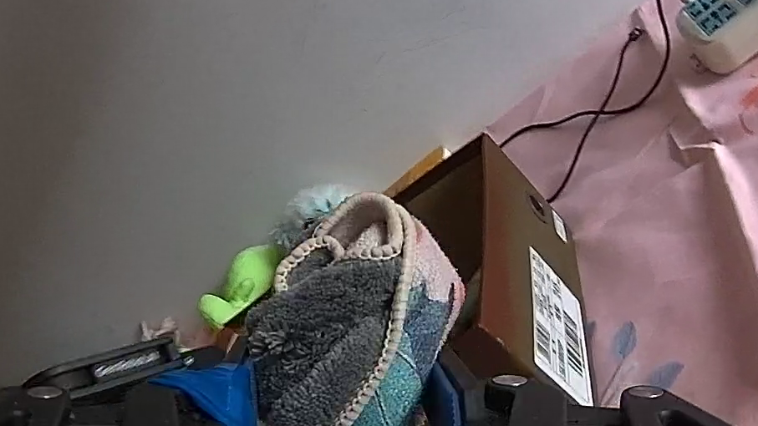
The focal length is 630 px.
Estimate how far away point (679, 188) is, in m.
0.38
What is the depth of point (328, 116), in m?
0.75
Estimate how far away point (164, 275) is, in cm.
94.5
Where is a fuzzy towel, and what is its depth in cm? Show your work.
Pixel: (363, 306)
Edge pixels: (249, 339), (426, 374)
Apparent size = √((426 − 249)² + (374 − 339)²) = 180 px
True size ≈ 3.6 cm
Depth = focal length × true size / apparent size = 630 × 3.6 / 180 = 12.6 cm
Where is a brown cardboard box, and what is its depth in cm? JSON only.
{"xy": [507, 204], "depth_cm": 37.6}
